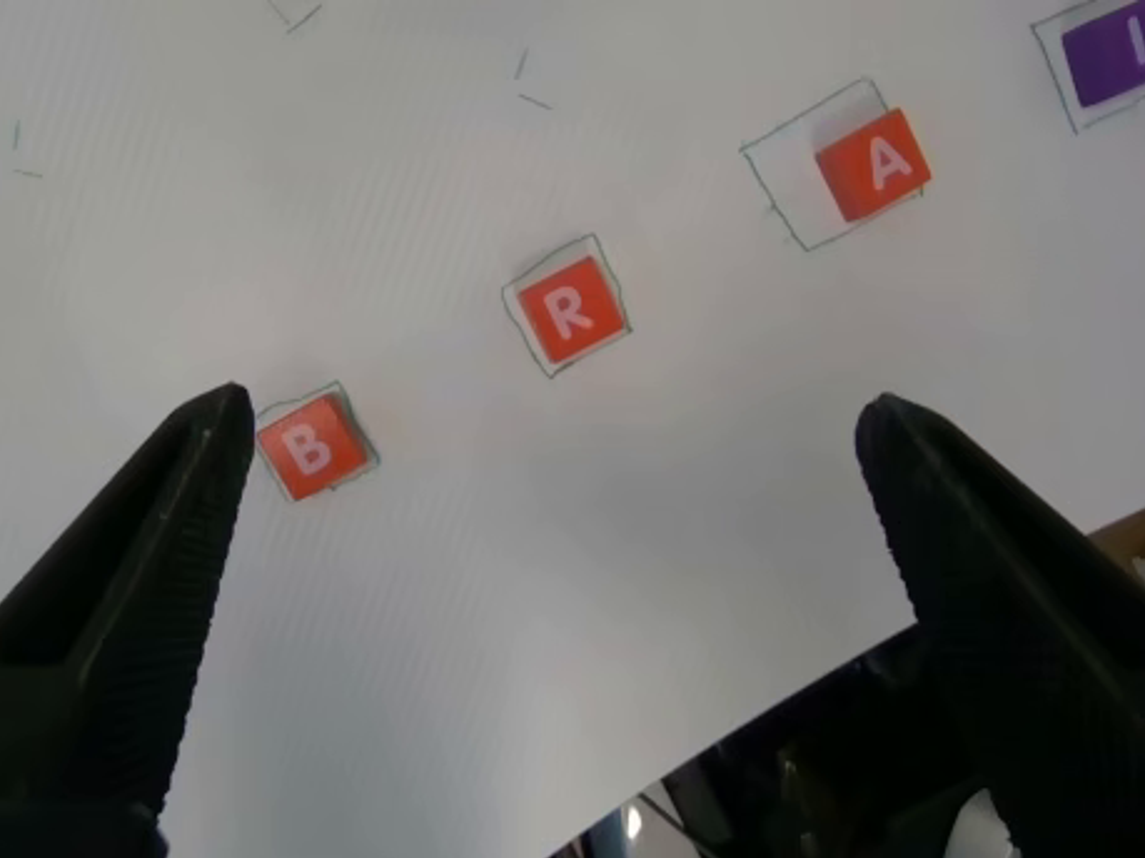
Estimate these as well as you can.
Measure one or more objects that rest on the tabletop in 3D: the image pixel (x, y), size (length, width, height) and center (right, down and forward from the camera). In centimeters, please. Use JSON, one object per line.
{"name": "red letter block", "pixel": [869, 170], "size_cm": [3.2, 2.9, 1.5], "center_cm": [11.0, -9.7, 31.6]}

